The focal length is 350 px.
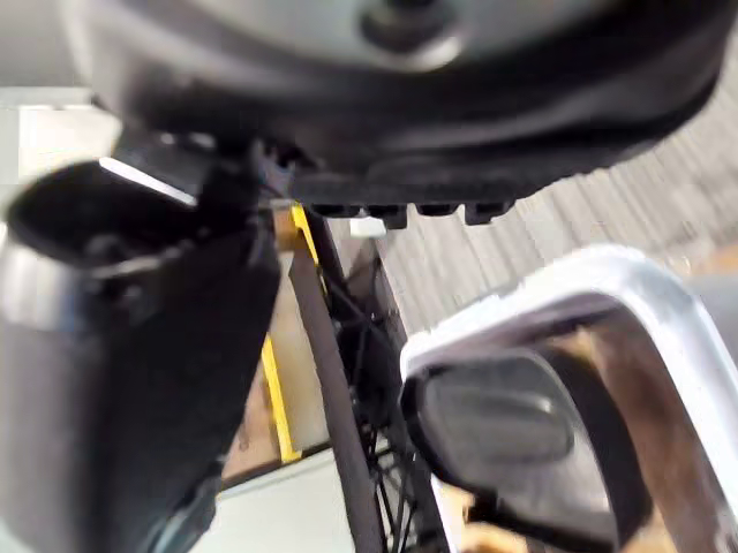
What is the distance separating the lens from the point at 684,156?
0.674 m

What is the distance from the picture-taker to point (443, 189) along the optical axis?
65 mm

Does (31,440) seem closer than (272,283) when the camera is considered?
Yes

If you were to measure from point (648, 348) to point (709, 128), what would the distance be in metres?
0.669

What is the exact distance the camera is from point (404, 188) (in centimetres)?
6.5

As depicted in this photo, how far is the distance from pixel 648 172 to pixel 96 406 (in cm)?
96.0

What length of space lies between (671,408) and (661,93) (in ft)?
0.841

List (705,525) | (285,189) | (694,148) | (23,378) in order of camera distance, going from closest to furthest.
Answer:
(23,378), (285,189), (705,525), (694,148)

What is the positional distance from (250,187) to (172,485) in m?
0.053

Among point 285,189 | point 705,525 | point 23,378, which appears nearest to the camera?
point 23,378

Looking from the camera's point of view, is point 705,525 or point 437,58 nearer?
point 437,58

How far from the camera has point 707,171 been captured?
25.33 inches

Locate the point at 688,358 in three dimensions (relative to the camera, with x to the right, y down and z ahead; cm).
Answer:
(16.2, 3.9, 18.0)

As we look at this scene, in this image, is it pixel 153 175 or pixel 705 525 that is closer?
pixel 153 175

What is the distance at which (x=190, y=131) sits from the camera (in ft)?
0.169

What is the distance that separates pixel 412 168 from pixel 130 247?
4.3cm

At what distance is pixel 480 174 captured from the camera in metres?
0.061

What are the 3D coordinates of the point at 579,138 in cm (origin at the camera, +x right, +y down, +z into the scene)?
(3.1, -2.2, 5.4)

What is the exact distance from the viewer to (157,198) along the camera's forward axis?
0.051 meters

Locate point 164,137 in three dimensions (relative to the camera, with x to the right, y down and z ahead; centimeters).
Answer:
(-3.1, -2.2, 5.2)

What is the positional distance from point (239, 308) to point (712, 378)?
23.0cm

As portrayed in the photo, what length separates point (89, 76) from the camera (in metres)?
0.047

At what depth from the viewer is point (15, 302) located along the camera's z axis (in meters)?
0.040
